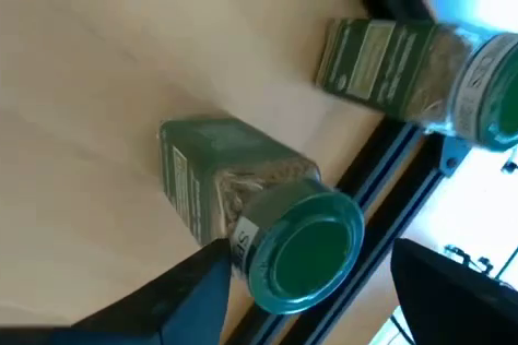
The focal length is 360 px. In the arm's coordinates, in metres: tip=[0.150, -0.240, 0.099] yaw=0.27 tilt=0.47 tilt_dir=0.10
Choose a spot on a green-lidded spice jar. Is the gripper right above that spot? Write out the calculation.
Green-lidded spice jar: at (248, 194)
Spot straight below the gripper: (310, 253)
Error right in the picture ≈ -0.012 m
Error up in the picture ≈ 0.015 m
Picture right, in the arm's axes = (cos(yaw), sin(yaw)) = (cos(0.27), sin(0.27)) = (0.964, 0.267)
Picture up, in the arm's axes = (-sin(yaw), cos(yaw)) = (-0.267, 0.964)
Move = error right · picture right + error up · picture up = -0.012 · (0.964, 0.267) + 0.015 · (-0.267, 0.964) = (-0.016, 0.011) m
Target = tip + move = (0.150, -0.240) + (-0.016, 0.011) = (0.134, -0.229) m
Distance to move = √((-0.016)² + 0.011²) = 0.019 m
Lined up (within 0.02 m)? 0.019 < 0.02, so yes
